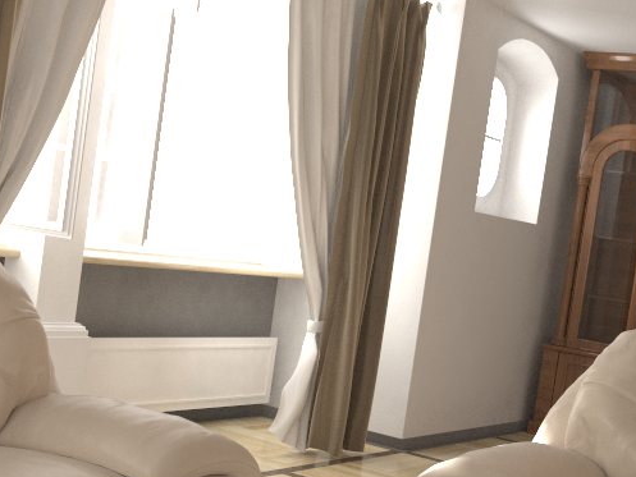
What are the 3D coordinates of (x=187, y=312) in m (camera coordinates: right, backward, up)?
(-0.63, -5.56, -0.36)

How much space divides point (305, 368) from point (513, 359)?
1863mm

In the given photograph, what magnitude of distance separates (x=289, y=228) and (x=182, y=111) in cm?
93

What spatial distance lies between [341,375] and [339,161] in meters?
0.97

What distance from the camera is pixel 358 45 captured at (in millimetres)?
5213

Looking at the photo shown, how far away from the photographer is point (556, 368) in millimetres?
6631

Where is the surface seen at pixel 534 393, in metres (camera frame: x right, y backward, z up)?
(1.33, -6.87, -0.95)

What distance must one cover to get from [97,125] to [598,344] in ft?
11.2

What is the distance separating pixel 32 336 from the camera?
9.14 feet

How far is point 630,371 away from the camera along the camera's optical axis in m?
3.03

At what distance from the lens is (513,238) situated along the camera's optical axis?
6.36 m

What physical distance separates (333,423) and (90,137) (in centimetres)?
171

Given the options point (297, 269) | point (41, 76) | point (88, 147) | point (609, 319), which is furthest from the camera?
point (609, 319)

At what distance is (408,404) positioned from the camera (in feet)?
18.4

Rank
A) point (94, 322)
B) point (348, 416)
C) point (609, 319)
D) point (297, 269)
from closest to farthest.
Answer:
point (94, 322) < point (348, 416) < point (297, 269) < point (609, 319)

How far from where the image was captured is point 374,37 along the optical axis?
5.14 meters

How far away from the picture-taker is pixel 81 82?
414cm

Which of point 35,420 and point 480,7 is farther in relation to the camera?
point 480,7

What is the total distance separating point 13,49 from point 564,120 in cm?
392

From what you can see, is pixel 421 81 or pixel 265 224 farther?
pixel 265 224

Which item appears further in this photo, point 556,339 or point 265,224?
point 556,339

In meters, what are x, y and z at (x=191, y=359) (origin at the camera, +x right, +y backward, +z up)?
(-0.60, -5.45, -0.58)

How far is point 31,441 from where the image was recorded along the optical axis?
263 cm
